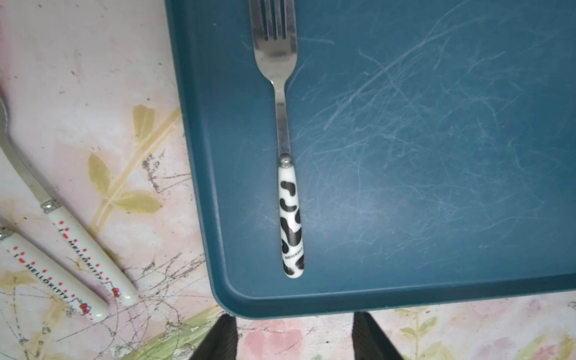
depth of the scratched blue plastic tray at x=445, y=123
In cm, please.
=> 16.0 centimetres
From this vantage point, how far off is the matching cow-handled steel fork at x=281, y=123 in cm?
=> 14.8 centimetres
What's the depth of the surface at x=313, y=221 in this frame in cm?
=> 17.9 centimetres
